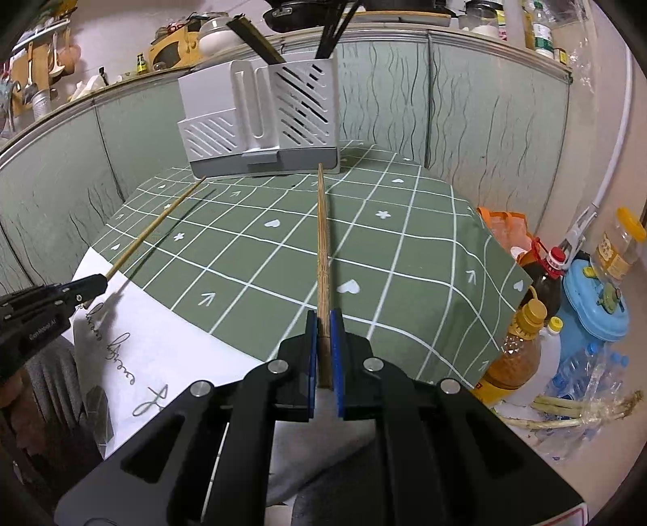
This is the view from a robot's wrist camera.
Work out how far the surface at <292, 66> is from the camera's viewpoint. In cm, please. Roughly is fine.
24 cm
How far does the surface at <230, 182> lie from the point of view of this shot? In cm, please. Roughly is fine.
34 cm
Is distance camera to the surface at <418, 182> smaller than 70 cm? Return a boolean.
True
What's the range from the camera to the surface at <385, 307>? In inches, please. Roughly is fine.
6 in
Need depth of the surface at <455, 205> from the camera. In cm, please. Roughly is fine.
25 cm
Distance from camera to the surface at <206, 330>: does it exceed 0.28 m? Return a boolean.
False
